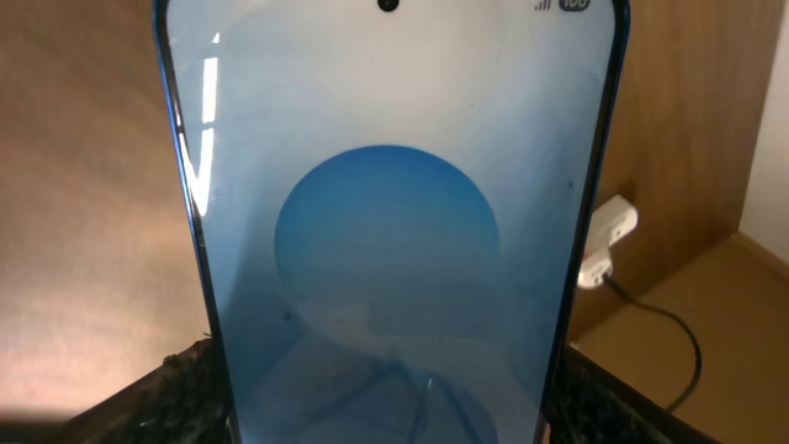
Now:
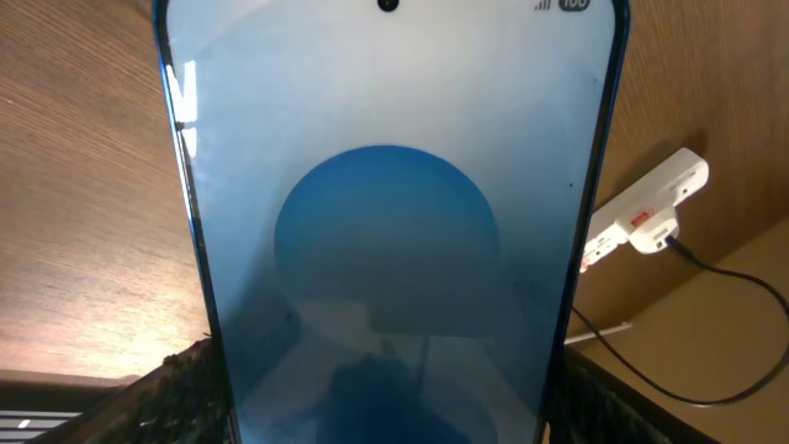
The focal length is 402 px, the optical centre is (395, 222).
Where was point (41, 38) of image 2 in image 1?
[54, 113]
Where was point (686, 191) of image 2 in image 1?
[619, 233]
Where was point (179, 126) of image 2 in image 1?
moved
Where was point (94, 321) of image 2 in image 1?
[70, 357]
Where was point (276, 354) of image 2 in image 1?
moved
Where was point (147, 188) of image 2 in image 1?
[136, 235]
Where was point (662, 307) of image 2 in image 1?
[604, 330]
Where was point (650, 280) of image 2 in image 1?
[593, 306]
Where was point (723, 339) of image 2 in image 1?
[654, 360]
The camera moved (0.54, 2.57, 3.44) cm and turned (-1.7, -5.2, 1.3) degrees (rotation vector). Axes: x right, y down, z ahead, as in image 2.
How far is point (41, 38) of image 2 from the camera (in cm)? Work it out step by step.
Same point in image 1: (54, 113)
Lens distortion: small
Without the rotation = (54, 113) rotated by (1.7, 5.2, -1.3) degrees = (108, 115)
Shift in y = 115 - 38 = 77 px
Pixels from centre = 115 - 222 = -107 px
Depth = (focal length * move down - pixels from centre * move ahead) / shift = (402 * 2.57 - (-107) * 3.44) / 77 = (1033.14 - (-368.08)) / 77 = 1401.22 / 77 = 18.2 cm
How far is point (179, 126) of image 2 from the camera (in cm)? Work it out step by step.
Same point in image 1: it moved, so can't triangulate
Depth: about 7.1 cm
